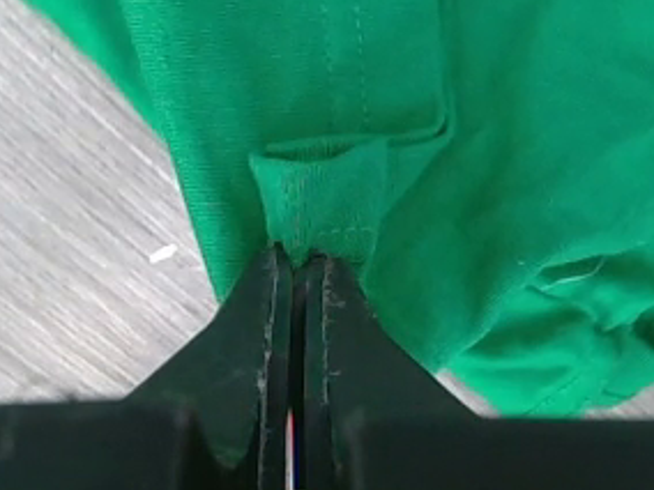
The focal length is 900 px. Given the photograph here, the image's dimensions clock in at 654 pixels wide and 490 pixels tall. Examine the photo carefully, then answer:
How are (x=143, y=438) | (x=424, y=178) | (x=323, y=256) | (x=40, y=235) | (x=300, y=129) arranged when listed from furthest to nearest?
(x=40, y=235) → (x=424, y=178) → (x=300, y=129) → (x=323, y=256) → (x=143, y=438)

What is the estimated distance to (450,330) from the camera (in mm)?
210

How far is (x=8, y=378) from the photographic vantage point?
0.278 m

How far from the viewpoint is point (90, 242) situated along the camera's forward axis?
24.9 cm

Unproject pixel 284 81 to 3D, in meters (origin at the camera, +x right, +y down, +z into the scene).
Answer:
(-0.009, -0.035, 0.188)

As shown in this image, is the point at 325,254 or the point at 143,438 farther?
the point at 325,254

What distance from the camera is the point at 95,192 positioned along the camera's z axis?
24.0 centimetres

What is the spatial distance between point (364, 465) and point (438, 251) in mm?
177

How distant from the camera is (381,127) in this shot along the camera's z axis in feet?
0.647

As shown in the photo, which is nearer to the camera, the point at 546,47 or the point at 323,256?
the point at 323,256

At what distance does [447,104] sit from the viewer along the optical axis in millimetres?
203

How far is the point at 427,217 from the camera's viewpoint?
0.691ft

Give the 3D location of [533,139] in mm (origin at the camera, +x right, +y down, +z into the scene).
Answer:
(48, -25, 208)

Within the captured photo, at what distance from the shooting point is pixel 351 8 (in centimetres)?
18.9

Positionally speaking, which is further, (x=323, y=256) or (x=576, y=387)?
(x=576, y=387)

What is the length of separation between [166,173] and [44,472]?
0.676 feet

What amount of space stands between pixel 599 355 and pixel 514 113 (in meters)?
0.064

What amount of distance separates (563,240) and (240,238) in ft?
0.248

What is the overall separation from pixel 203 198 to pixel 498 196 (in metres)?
0.070

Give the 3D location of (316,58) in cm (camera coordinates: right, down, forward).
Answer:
(-0.2, -4.0, 18.9)

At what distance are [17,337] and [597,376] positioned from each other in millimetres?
164

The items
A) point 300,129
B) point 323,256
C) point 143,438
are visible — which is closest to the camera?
point 143,438

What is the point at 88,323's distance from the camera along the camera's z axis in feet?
0.867
